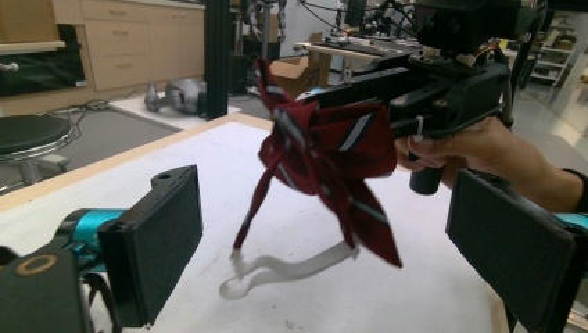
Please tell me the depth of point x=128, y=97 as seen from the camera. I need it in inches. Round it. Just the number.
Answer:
107
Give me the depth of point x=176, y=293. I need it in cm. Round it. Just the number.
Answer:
27
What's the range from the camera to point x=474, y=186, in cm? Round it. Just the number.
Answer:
8
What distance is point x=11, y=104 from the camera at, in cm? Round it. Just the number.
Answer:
206
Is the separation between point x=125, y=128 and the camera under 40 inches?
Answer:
nope
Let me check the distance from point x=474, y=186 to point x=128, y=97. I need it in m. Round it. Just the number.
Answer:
3.12
